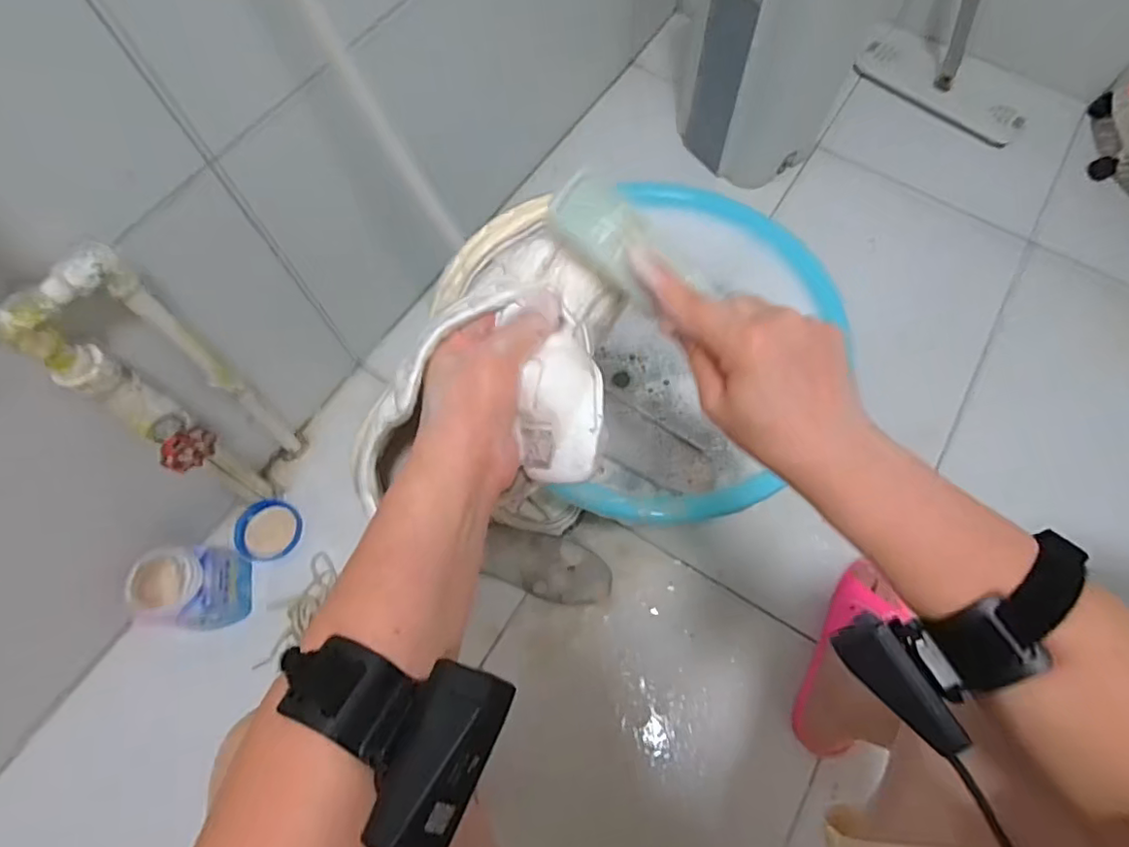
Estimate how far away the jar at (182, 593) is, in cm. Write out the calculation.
Endpoints: (125, 588), (252, 588)
Actual size ≈ 14.8 cm
Apparent size = 252 − 125 = 127 px
Focal length ≈ 600 px
Distance from the camera = focal length × actual size / apparent size = 600 × 14.8 / 127 = 69.9 cm
